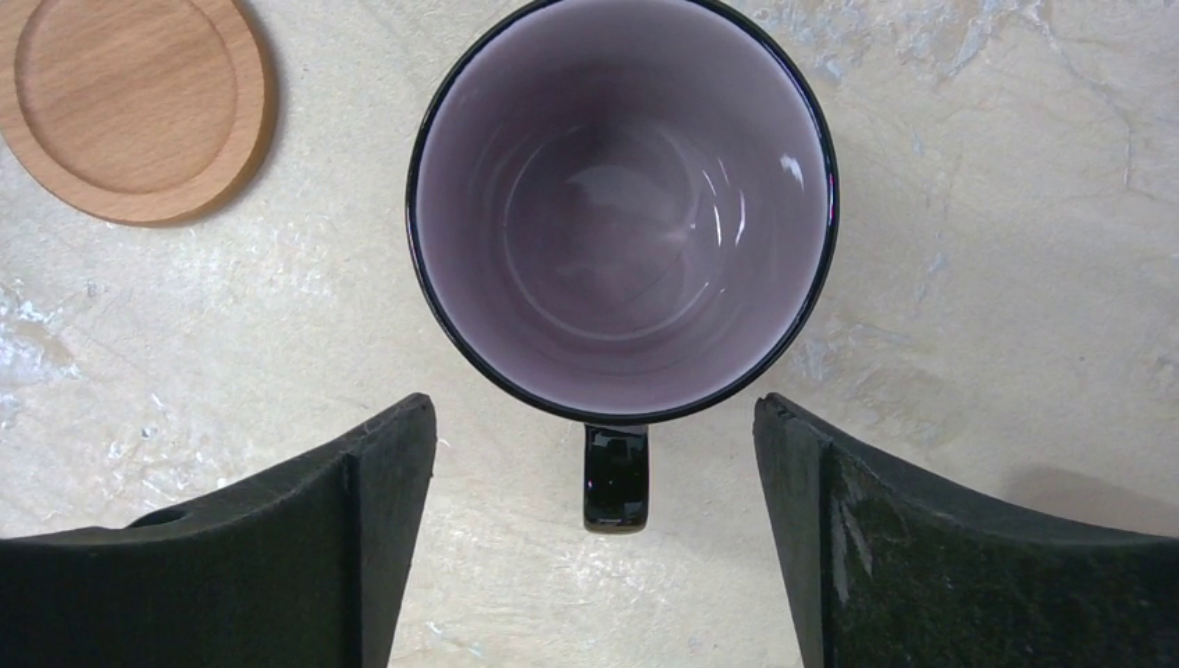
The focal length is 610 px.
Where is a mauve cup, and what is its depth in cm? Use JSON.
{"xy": [624, 212], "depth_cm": 20.8}
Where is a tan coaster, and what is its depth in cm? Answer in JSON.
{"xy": [136, 82], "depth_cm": 19.7}
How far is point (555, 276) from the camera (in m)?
0.210
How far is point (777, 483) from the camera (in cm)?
13.0
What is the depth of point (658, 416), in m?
0.128
